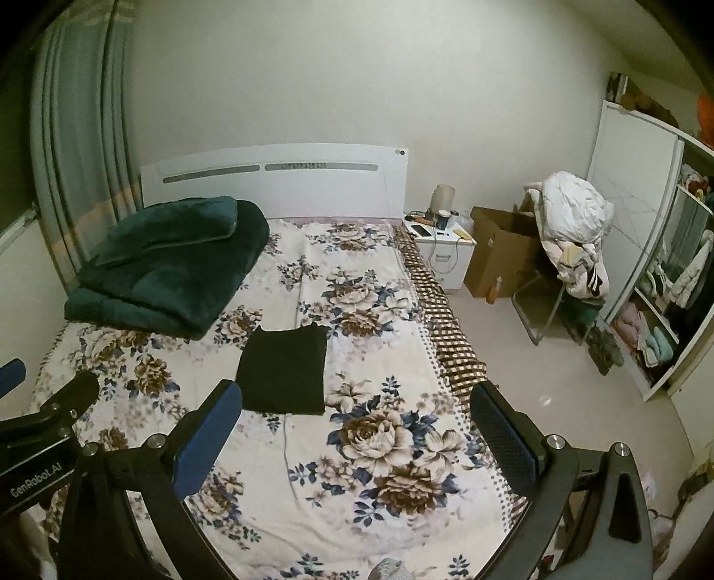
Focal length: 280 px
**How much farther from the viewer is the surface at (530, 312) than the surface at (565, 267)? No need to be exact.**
58 cm

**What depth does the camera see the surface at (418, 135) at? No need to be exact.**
145 cm

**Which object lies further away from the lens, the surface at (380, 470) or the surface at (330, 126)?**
the surface at (330, 126)

